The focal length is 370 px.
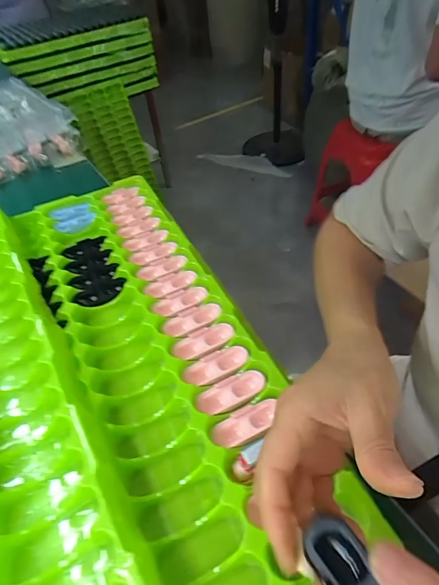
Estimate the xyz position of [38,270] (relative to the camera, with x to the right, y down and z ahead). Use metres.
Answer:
(-0.232, -0.028, 0.480)

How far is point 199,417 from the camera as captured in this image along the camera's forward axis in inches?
12.15

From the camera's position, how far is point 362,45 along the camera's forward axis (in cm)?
110.6

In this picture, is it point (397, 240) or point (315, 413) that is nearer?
point (315, 413)

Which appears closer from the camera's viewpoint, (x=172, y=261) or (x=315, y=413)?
(x=315, y=413)

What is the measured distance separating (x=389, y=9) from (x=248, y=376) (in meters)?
1.156

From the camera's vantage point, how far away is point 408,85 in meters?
1.073

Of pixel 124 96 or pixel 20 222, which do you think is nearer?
pixel 20 222

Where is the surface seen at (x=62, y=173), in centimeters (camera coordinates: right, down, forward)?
(-29.1, -22.0, 69.2)

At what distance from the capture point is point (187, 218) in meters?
1.907

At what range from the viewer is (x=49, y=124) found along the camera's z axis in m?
0.692

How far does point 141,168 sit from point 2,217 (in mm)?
1390

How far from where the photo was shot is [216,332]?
0.381m

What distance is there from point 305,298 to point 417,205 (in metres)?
1.168

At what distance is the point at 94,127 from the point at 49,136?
94.3 cm

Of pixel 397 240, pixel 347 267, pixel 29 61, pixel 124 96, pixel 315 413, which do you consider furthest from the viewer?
pixel 124 96

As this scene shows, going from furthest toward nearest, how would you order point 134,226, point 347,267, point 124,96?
point 124,96, point 134,226, point 347,267

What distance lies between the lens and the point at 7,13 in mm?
1539

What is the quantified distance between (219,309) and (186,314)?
0.036m

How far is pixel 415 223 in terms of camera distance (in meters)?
0.279

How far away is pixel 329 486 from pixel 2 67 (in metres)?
1.622

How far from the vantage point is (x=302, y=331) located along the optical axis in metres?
1.441

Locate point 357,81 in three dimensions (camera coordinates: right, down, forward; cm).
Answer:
(44.1, -67.4, 119.0)
